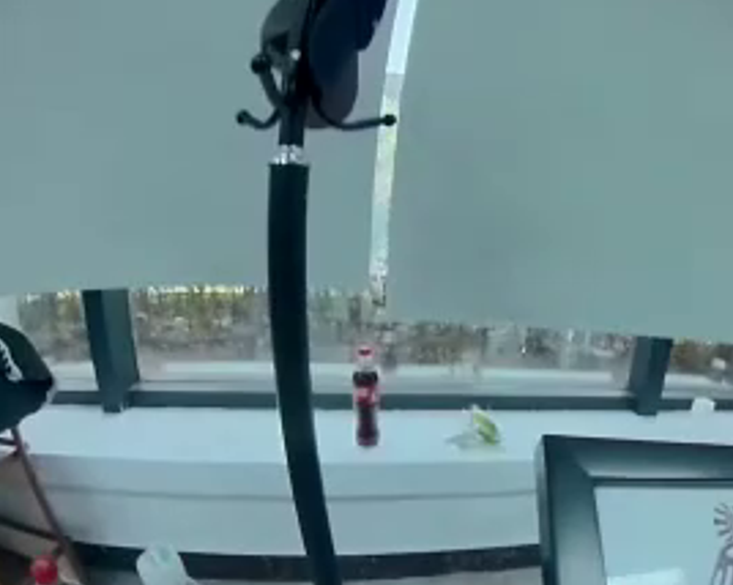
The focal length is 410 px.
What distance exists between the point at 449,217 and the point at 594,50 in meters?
0.566

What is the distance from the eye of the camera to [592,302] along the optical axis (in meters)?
0.980

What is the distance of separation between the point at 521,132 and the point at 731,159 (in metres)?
0.612

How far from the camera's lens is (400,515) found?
94.8 cm

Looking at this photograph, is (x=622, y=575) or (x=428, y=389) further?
(x=428, y=389)

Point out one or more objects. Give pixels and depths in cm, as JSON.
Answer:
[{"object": "wide grey roller blind", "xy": [644, 39], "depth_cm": 86.9}, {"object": "red-capped bottle", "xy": [365, 400], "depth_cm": 98.2}]

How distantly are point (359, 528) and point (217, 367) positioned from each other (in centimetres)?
66.5

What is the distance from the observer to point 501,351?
1.200 meters

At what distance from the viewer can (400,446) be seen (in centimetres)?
98.8

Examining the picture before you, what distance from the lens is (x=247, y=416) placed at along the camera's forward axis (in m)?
1.206

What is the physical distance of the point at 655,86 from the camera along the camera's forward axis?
0.877 metres

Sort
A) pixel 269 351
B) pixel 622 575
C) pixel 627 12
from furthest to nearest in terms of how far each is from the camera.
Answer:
pixel 269 351 > pixel 627 12 > pixel 622 575

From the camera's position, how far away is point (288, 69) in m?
0.537

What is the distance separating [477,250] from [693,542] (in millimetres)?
973

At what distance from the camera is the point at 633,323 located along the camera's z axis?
3.158 ft

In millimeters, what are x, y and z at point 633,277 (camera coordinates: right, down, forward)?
(685, -71, 947)

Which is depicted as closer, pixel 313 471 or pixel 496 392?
pixel 313 471

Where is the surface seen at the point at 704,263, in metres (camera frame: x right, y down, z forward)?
(0.906, -0.133, 0.897)
